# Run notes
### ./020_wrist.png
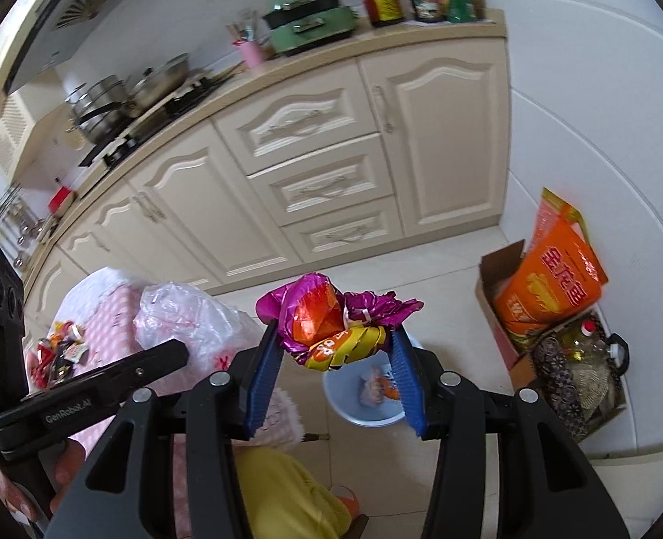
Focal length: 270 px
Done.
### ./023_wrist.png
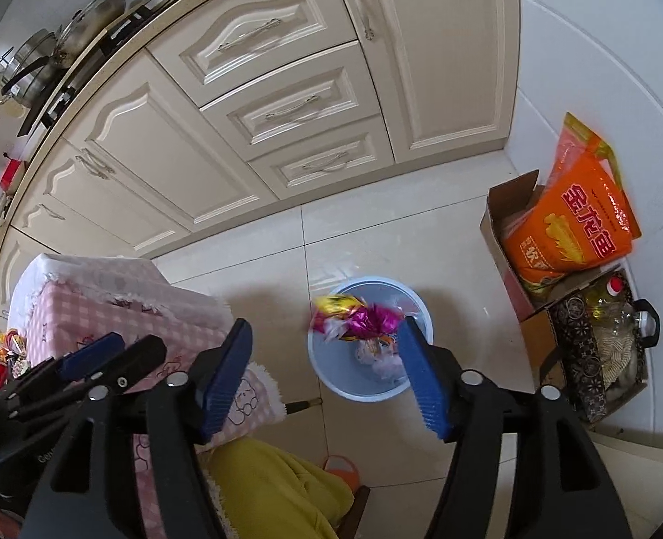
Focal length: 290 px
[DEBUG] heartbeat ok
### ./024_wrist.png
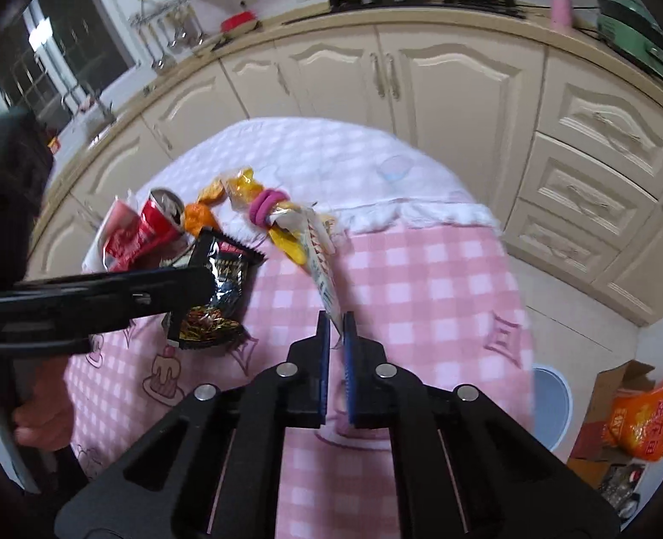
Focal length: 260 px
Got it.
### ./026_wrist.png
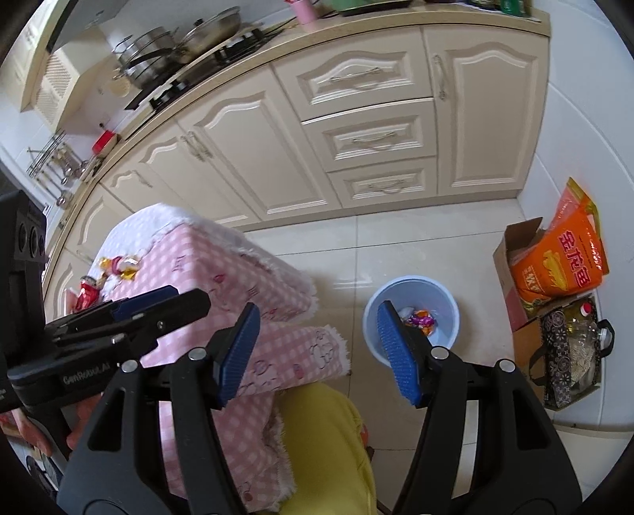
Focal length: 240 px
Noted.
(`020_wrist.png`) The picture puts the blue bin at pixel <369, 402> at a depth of 75.2 cm.
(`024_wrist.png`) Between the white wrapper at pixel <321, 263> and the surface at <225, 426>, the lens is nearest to the surface at <225, 426>.
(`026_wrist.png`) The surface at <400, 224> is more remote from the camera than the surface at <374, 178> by 13.1 cm.
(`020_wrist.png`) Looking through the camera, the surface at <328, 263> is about 111.0 cm away.
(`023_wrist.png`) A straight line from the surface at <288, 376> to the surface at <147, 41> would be 95.3 cm long.
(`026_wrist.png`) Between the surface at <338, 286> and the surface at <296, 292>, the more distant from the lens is the surface at <338, 286>.
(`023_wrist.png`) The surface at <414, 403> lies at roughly 69.6 cm from the camera.
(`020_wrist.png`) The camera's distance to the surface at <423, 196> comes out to 84.6 cm.
